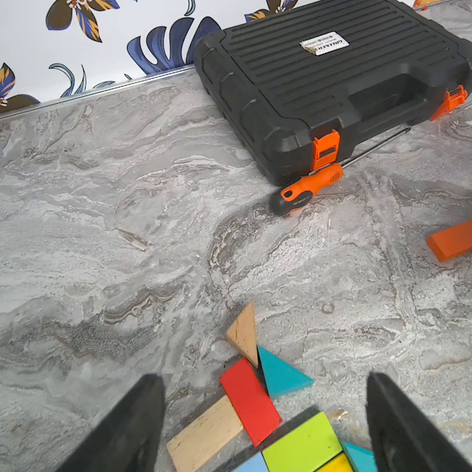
The estimated width of the red block at pixel (255, 409) is 1.2 inches.
From the camera's viewpoint, the closer of the orange block at pixel (458, 239) and the red block at pixel (255, 409) is the red block.
